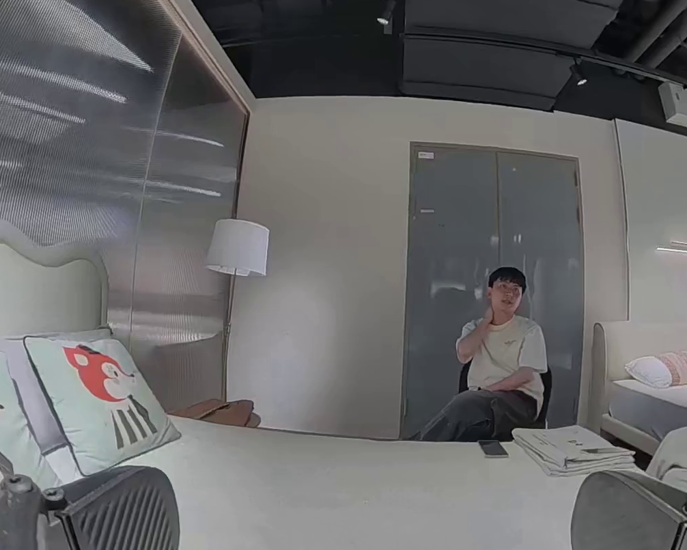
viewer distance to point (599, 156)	279.0 cm.
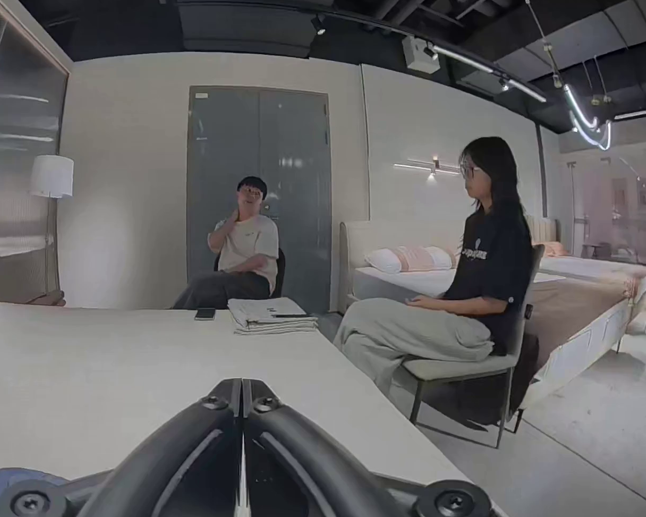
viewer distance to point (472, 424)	127.5 cm.
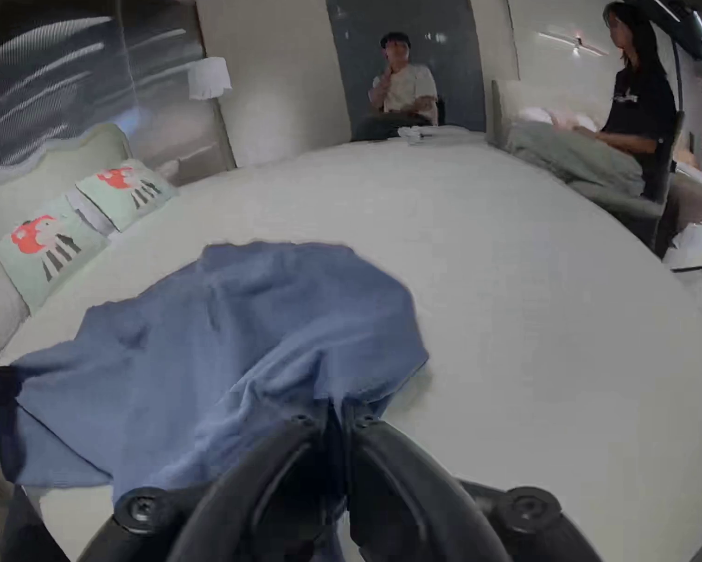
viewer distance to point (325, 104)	230.7 cm.
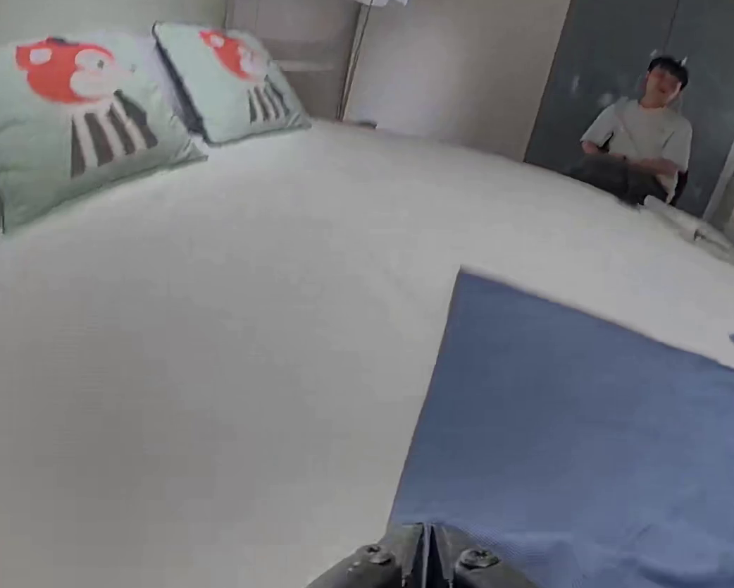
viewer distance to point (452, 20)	234.1 cm.
